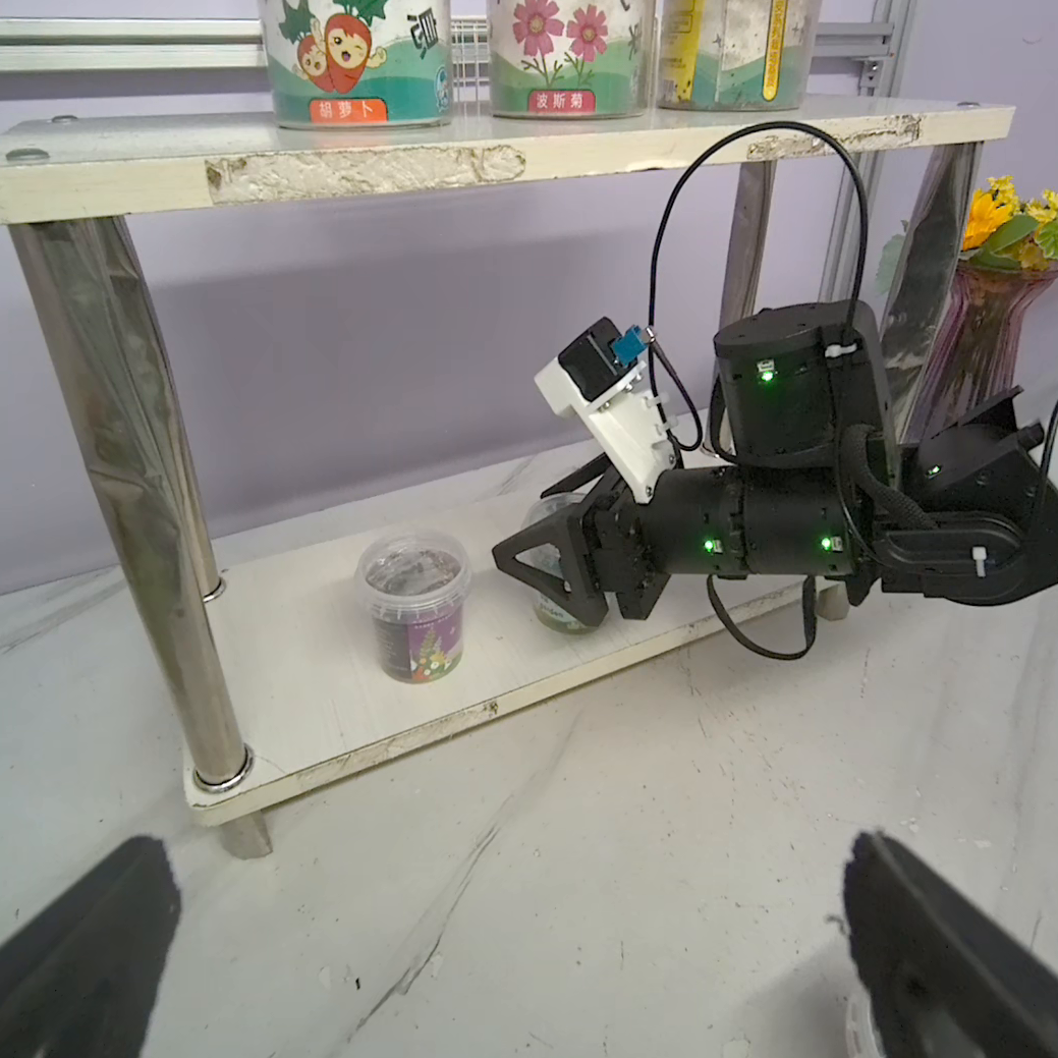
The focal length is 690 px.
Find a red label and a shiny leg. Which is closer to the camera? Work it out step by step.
Red label: at (333, 111), depth ~ 28.4 cm
Shiny leg: at (81, 264), depth ~ 23.0 cm
Comparison: 23.0 < 28.4
Closer: shiny leg
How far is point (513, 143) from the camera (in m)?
0.264
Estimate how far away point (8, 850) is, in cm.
40.3
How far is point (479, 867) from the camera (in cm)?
39.1
